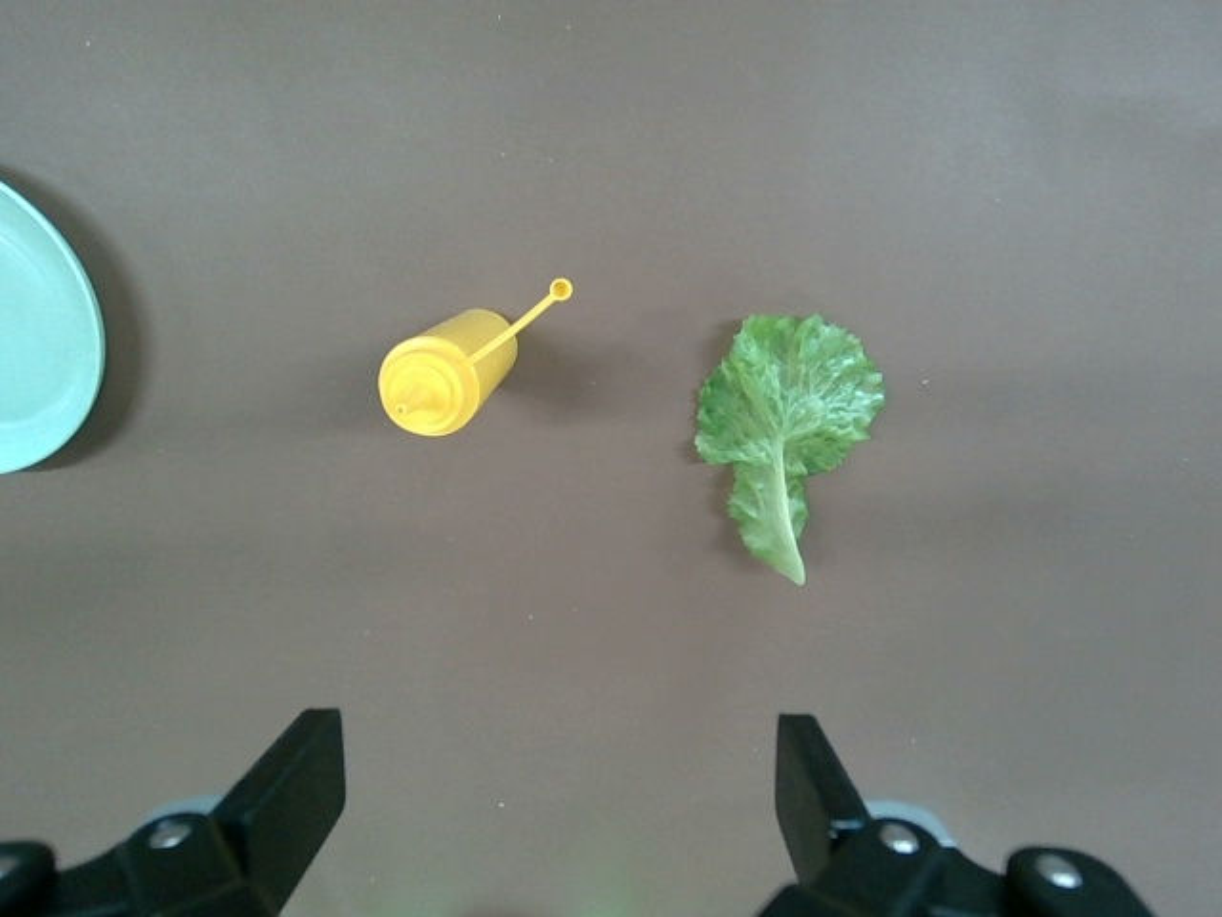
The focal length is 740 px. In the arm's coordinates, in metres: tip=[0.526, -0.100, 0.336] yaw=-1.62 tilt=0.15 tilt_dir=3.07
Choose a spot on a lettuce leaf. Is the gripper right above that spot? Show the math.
Lettuce leaf: pixel (783, 430)
Going straight down, the gripper lands at: (596, 415)
Offset right in the picture ≈ 0.118 m
Offset up in the picture ≈ -0.006 m
Picture right, in the arm's axes = (cos(yaw), sin(yaw)) = (cos(-1.62), sin(-1.62)) = (-0.049, -0.999)
Picture up, in the arm's axes = (-sin(yaw), cos(yaw)) = (0.999, -0.049)
Move = offset right * picture right + offset up * picture up = 0.118 * (-0.049, -0.999) + (-0.006) * (0.999, -0.049) = (-0.012, -0.118) m
New position = tip + move = (0.526, -0.100) + (-0.012, -0.118) = (0.514, -0.218) m
Distance to move = sqrt((-0.012)^2 + (-0.118)^2) = 0.119 m
Lined up (within 0.02 m)? 0.119 >= 0.02, so no
